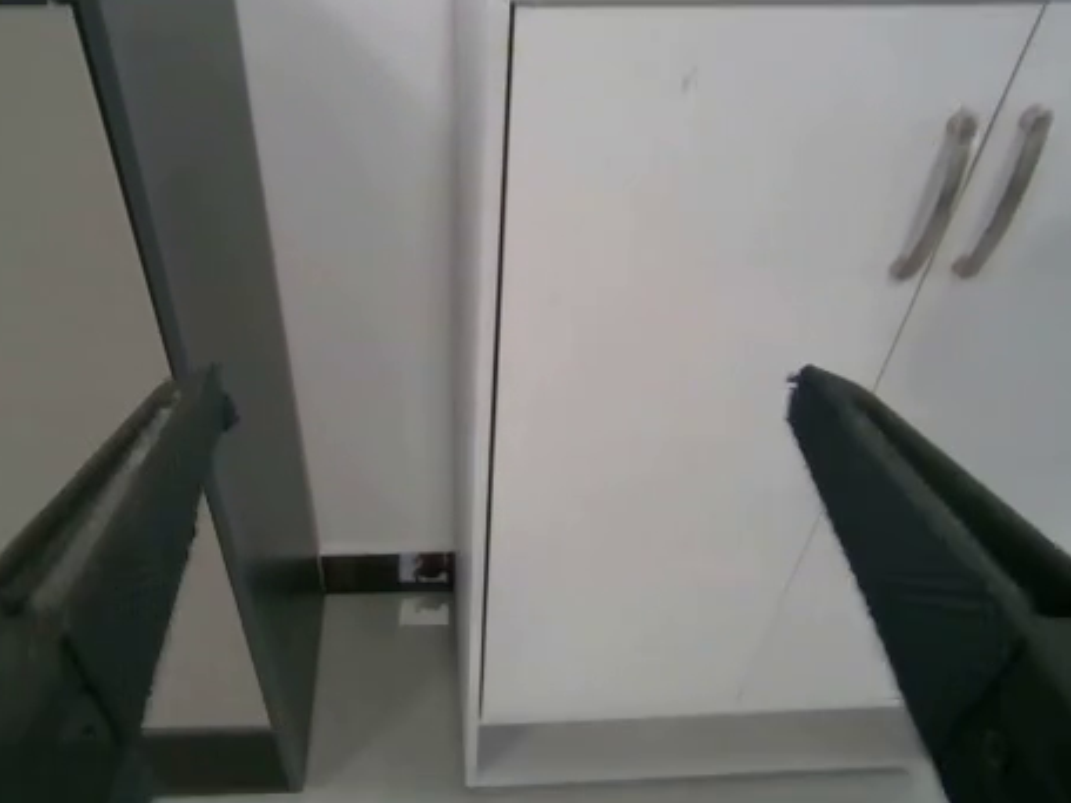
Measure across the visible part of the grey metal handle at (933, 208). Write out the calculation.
True size ≈ 6.9 cm
Edges: (907, 277), (971, 113)
Size in pixels = √((971 - 907)² + (277 - 113)²) = 176 px
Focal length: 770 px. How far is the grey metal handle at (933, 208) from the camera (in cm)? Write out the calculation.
Distance = focal length · true size / size in pixels = 770 · 6.9 / 176 = 30.2 cm
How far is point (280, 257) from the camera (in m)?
0.54
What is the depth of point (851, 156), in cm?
30.8
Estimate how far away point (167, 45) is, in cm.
33.2
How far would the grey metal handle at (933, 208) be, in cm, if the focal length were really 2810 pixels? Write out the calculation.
Distance = focal length · true size / size in pixels = 2810 · 6.9 / 176 = 110.2 cm
